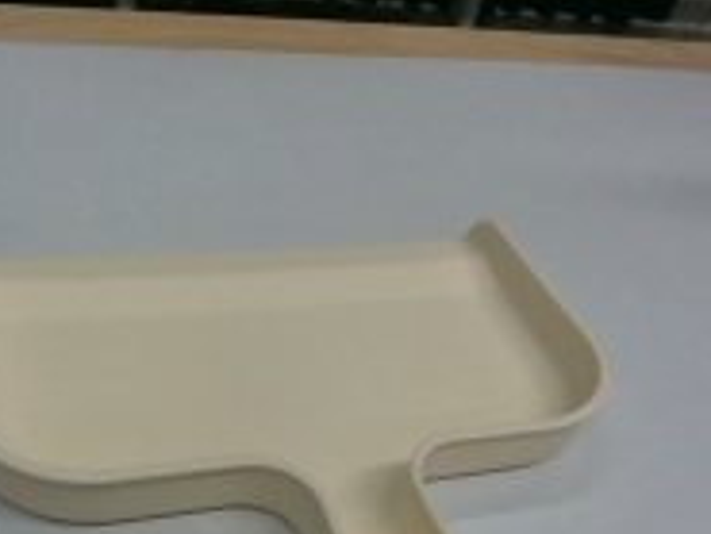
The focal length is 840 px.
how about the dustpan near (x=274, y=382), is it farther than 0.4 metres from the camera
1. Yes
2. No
2
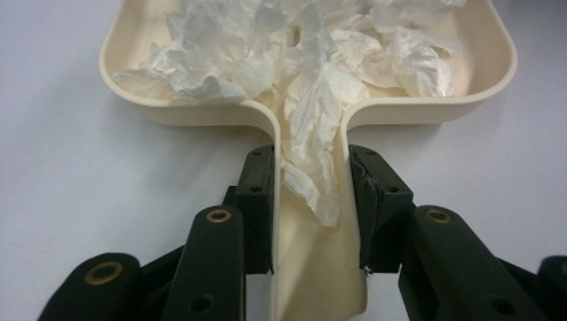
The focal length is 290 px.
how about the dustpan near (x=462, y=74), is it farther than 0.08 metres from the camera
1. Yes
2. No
1
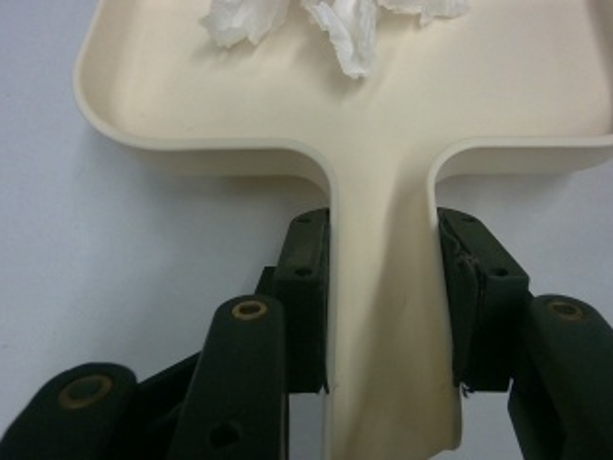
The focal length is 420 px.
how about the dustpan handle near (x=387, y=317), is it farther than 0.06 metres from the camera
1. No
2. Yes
2
